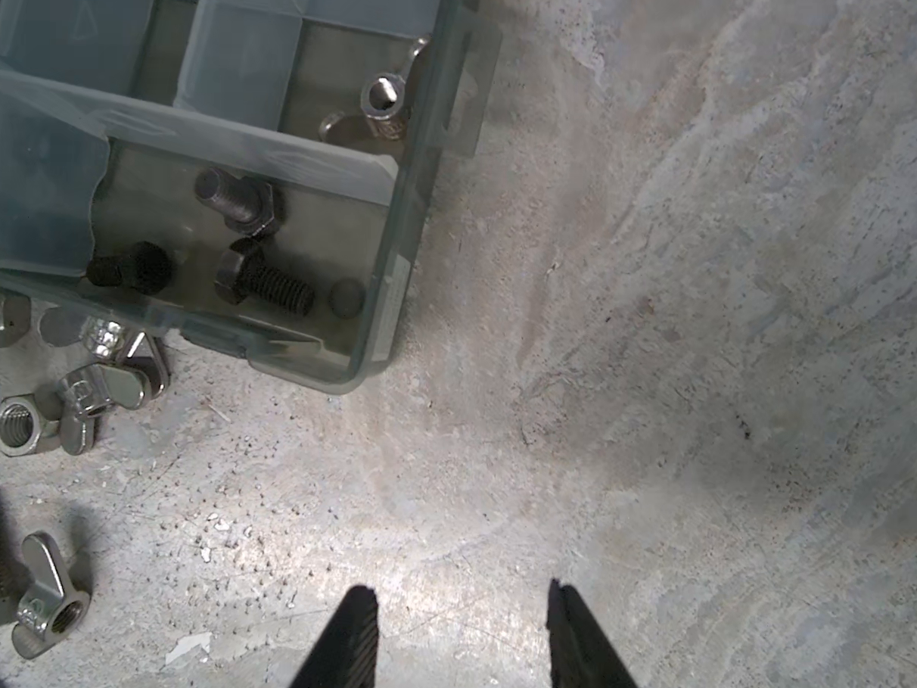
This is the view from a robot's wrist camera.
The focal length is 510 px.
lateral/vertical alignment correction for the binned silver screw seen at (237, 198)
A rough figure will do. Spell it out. three inches left and two inches up
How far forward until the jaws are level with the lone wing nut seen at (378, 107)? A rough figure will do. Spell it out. six inches
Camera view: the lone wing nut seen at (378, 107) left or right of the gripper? left
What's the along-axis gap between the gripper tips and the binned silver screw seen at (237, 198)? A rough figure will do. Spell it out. five inches
